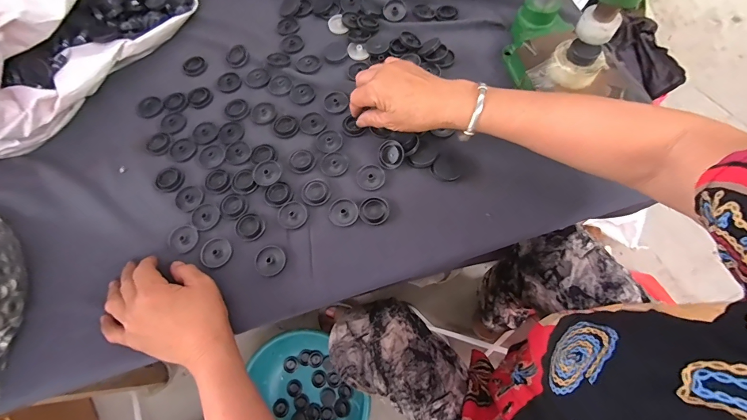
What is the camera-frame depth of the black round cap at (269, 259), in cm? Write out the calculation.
Edges: (270, 245), (270, 277)
Actual span across the line of sight ≈ 3.5 cm
Apparent span = 277 - 245 = 32 px
Focal length ≈ 350 px
Distance = focal length · actual span / apparent span = 350 · 3.5 / 32 = 38.3 cm
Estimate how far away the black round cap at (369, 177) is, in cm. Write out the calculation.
Edges: (356, 177), (385, 177)
Actual span across the line of sight ≈ 3.5 cm
Apparent span = 385 - 356 = 29 px
Distance = focal length · actual span / apparent span = 350 · 3.5 / 29 = 42.2 cm
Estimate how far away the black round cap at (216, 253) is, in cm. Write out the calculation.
Edges: (200, 253), (232, 253)
Actual span across the line of sight ≈ 3.7 cm
Apparent span = 232 - 200 = 32 px
Distance = focal length · actual span / apparent span = 350 · 3.7 / 32 = 40.5 cm
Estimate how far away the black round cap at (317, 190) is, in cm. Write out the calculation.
Edges: (301, 192), (330, 192)
Actual span across the line of sight ≈ 3.4 cm
Apparent span = 330 - 301 = 29 px
Distance = focal length · actual span / apparent span = 350 · 3.4 / 29 = 41.0 cm
